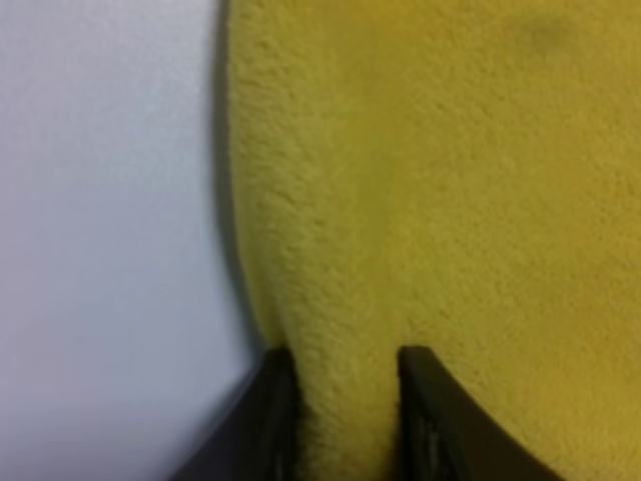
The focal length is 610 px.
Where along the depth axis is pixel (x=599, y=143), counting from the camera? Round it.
Roughly 0.11 metres from the viewpoint.
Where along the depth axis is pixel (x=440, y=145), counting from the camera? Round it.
Roughly 0.11 metres from the viewpoint.
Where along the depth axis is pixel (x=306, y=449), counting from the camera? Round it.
Roughly 0.10 metres from the viewpoint.
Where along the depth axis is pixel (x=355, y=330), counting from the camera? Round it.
Roughly 0.10 metres from the viewpoint.
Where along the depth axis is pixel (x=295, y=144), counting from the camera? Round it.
Roughly 0.09 metres from the viewpoint.
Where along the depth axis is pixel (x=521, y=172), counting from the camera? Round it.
Roughly 0.11 metres from the viewpoint.
